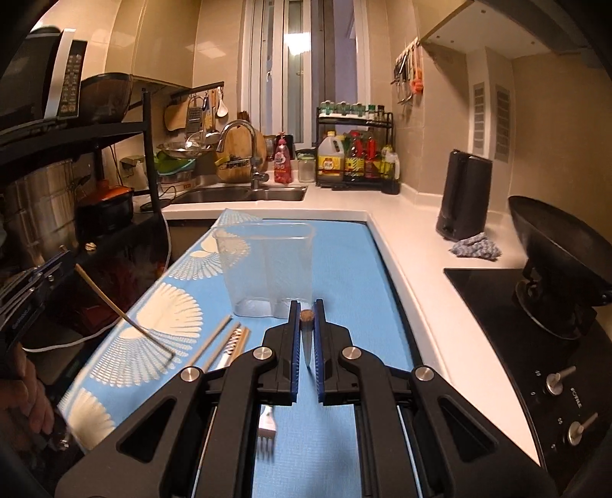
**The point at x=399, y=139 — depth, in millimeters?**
about 1020 millimeters

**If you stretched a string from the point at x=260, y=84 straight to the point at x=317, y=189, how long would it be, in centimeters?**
about 84.2 centimeters

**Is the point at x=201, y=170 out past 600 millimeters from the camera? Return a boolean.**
true

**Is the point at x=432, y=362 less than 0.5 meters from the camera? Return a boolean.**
true

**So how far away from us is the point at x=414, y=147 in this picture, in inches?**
about 33.5 inches

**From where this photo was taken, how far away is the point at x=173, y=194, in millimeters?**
about 1064 millimeters

